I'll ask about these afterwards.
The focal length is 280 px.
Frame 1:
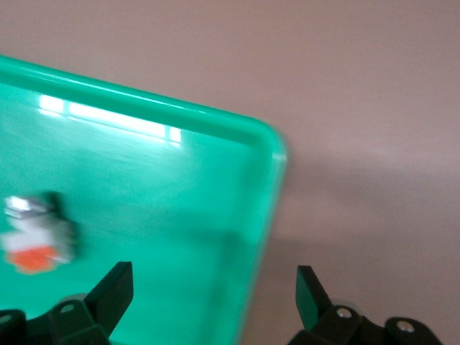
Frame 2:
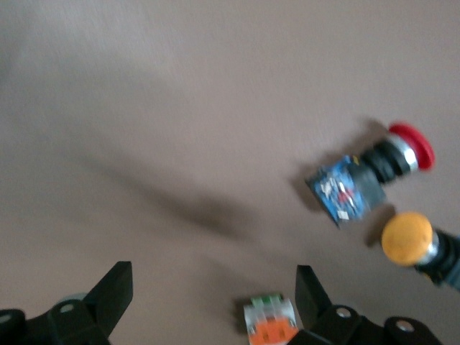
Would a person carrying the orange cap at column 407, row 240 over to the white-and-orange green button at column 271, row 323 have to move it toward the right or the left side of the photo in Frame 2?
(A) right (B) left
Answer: B
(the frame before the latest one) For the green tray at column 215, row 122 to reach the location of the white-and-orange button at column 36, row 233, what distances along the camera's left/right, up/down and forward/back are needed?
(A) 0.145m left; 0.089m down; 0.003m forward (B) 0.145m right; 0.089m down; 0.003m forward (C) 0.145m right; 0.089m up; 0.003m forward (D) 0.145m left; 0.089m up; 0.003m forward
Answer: A
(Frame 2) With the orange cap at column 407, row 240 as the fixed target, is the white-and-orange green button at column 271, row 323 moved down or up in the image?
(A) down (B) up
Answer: B
